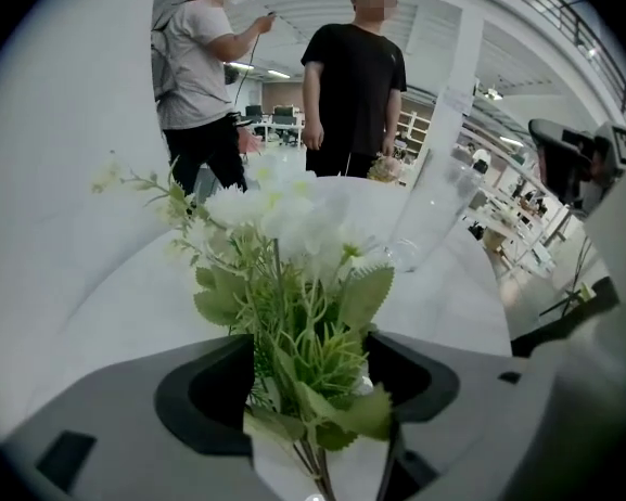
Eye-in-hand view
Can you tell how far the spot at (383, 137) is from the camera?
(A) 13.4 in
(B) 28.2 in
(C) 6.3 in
B
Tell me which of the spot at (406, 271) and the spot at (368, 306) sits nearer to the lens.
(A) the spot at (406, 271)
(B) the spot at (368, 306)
B
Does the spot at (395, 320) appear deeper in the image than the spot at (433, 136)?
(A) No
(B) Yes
A
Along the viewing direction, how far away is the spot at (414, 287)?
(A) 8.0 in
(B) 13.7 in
A
